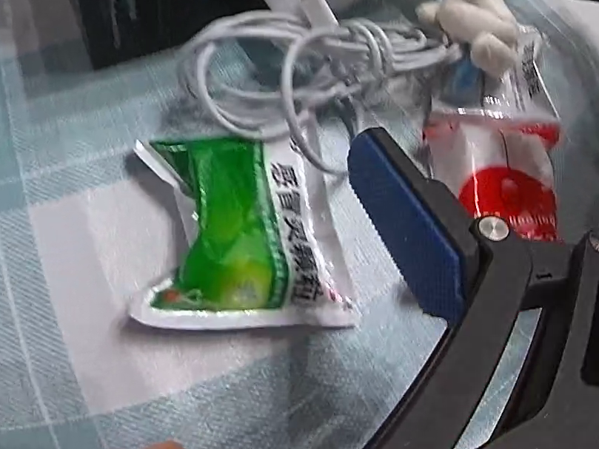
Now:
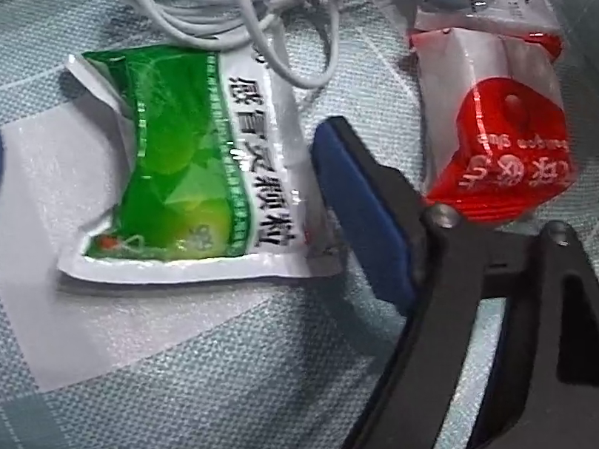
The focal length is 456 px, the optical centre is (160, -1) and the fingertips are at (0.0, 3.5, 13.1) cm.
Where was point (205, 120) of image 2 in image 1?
[252, 198]
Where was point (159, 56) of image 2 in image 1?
[216, 147]
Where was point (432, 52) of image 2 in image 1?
[442, 144]
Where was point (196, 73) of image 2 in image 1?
[245, 160]
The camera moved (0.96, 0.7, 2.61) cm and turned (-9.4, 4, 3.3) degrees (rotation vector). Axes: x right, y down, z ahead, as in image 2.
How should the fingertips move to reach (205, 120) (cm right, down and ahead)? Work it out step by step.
Match in image 1: (252, 198)
Lens distortion: too large to triangulate
Depth ~ 11.1 cm
Right of the camera = (x - centre x) * depth / focal length = (205 - 160) * 11.1 / 456 = 1.1 cm
Down from the camera = (y - centre y) * depth / focal length = (120 - (-1)) * 11.1 / 456 = 2.9 cm
Offset = (right, down, depth) - fingertips = (1.1, 2.9, 11.1) - (0.0, 3.5, 13.1) = (1.1, -0.6, -2.0) cm
Between the fingers? yes
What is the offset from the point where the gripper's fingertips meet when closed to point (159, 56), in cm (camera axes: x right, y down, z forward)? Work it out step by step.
Match in image 1: (216, 147)
Lens distortion: too large to triangulate
Depth ~ 12.0 cm
Right of the camera = (x - centre x) * depth / focal length = (159 - 160) * 12.0 / 456 = 0.0 cm
Down from the camera = (y - centre y) * depth / focal length = (56 - (-1)) * 12.0 / 456 = 1.5 cm
Offset = (right, down, depth) - fingertips = (0.0, 1.5, 12.0) - (0.0, 3.5, 13.1) = (0.0, -2.0, -1.1) cm
Between the fingers? no
